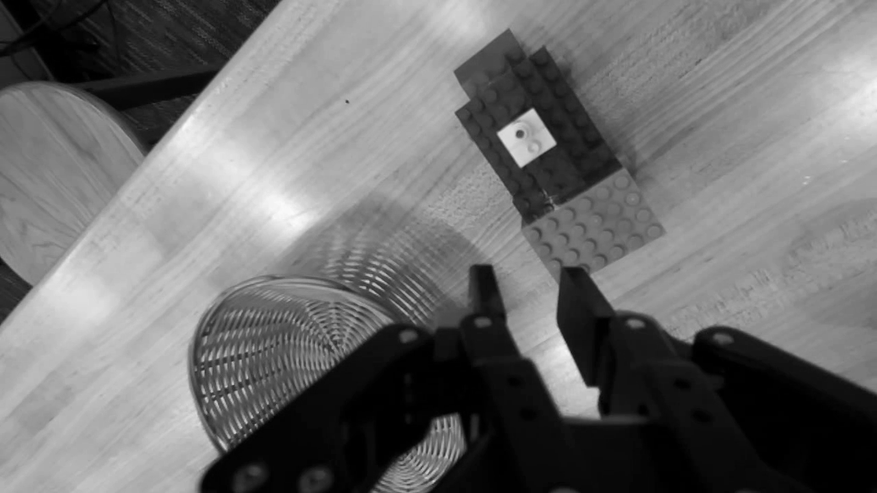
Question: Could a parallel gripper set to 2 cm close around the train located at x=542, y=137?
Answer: No.

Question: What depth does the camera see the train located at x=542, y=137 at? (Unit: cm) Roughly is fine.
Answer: 19 cm.

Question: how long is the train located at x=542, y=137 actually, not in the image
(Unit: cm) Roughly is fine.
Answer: 12 cm.

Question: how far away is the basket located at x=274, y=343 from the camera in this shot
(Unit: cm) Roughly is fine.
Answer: 32 cm.

